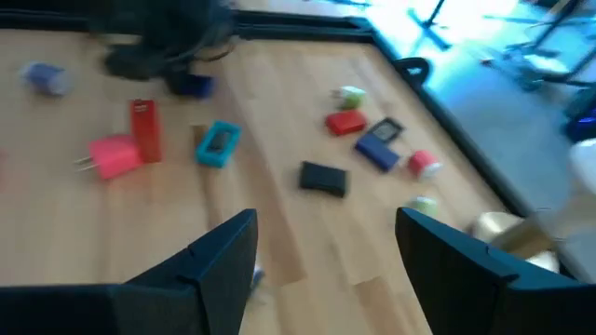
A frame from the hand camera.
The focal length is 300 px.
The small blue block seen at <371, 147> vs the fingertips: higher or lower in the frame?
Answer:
Higher.
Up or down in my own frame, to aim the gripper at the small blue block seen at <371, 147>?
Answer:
Down.
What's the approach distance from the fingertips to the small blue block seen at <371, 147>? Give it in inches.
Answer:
12.5 in.
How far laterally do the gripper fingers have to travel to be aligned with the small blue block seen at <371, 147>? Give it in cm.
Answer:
8.4 cm to the right.
